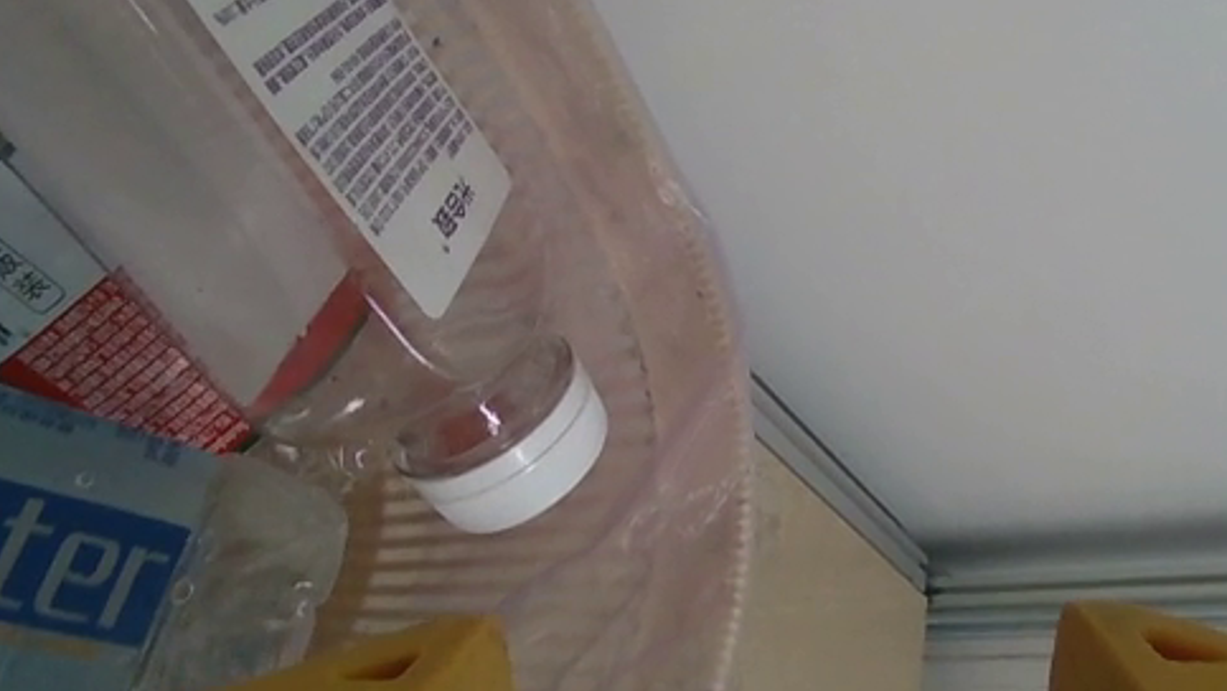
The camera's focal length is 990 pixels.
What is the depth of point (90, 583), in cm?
13.0
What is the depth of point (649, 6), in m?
0.581
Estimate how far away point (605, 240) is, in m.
0.200
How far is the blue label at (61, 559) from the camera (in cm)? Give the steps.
Real span ≈ 1.6 cm
Endpoints: (44, 628), (76, 499)
Span in the image = √((76 - 44)² + (628 - 499)²) = 133 px
Distance = focal length × real span / span in the image = 990 × 1.6 / 133 = 11.9 cm
